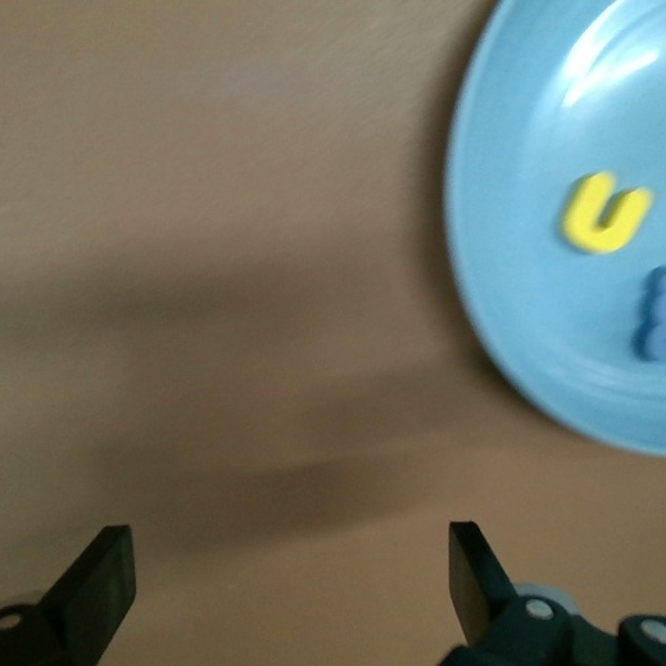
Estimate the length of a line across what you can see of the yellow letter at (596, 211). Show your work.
Actual span ~ 2.5 cm
Endpoints: (569, 199), (636, 229)
Span in the image = sqrt((636 - 569)**2 + (229 - 199)**2) = 73 px
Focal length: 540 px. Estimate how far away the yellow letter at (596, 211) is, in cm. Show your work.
Depth = focal length * actual span / span in the image = 540 * 2.5 / 73 = 18.5 cm
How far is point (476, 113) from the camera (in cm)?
16.3
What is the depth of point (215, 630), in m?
0.25
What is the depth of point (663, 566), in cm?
24.0
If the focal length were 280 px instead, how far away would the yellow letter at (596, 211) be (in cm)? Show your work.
Depth = focal length * actual span / span in the image = 280 * 2.5 / 73 = 9.6 cm
